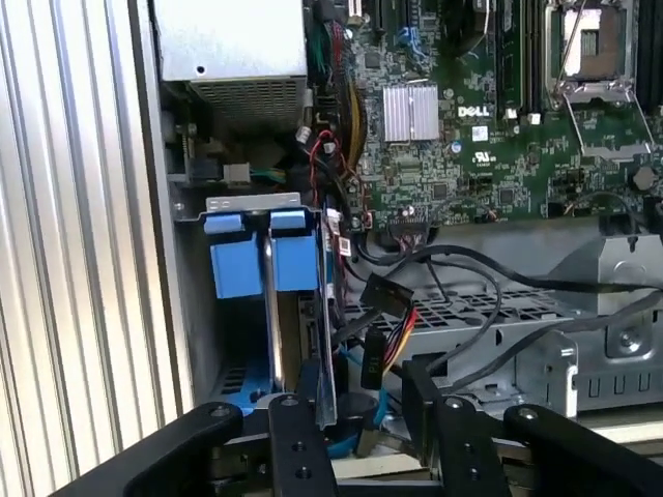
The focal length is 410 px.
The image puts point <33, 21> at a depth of 31.5 cm.
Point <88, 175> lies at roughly 33.5 cm from the camera.
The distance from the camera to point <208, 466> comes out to 10.0 cm.
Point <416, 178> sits 33.5 cm from the camera.
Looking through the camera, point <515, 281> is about 33.9 cm away.
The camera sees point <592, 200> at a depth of 35.1 cm.
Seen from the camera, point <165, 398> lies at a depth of 36.8 cm.
